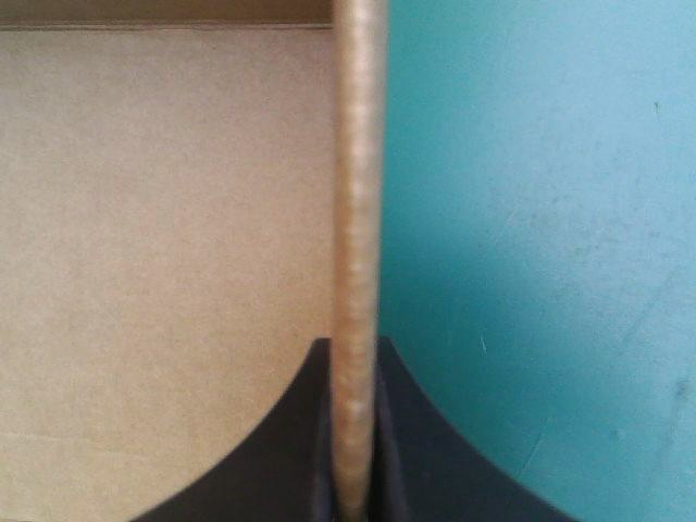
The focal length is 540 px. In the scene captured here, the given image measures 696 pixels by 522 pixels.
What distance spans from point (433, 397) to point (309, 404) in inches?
9.17

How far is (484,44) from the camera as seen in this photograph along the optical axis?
0.324 meters

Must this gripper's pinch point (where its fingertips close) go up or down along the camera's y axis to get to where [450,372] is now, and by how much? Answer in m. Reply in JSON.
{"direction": "down", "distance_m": 0.045}

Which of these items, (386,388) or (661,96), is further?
(661,96)

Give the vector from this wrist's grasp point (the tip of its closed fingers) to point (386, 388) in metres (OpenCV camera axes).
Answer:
(0.006, -0.005, -0.027)

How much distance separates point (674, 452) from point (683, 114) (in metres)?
0.167

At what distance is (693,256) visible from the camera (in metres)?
0.266

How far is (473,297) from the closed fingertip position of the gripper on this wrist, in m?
0.196

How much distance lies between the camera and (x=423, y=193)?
32.7cm

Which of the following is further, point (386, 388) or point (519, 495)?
point (386, 388)

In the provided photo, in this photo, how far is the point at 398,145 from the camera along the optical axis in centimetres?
33.8

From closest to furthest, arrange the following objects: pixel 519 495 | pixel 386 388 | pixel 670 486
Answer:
pixel 519 495
pixel 386 388
pixel 670 486

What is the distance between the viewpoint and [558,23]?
30.7 cm

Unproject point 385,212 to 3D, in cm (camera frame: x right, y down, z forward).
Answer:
(2.4, -1.4, 33.4)

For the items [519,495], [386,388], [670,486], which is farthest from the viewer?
[670,486]

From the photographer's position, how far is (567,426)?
0.908 feet

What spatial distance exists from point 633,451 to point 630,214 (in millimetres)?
117

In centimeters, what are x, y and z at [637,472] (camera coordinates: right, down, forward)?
(14.1, 11.4, 26.2)

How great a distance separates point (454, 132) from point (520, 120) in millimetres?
38

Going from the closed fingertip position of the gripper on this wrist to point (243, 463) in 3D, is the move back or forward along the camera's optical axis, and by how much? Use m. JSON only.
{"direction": "back", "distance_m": 0.050}

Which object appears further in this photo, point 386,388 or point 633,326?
point 633,326

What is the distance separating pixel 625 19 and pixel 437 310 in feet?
0.619

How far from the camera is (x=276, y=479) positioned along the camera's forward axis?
2.66 inches

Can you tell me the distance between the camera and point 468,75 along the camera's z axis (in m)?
0.326

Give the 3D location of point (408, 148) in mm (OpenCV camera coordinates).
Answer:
(38, -54, 335)

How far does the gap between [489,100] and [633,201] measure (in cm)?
9.7

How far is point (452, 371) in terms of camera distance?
0.304 meters
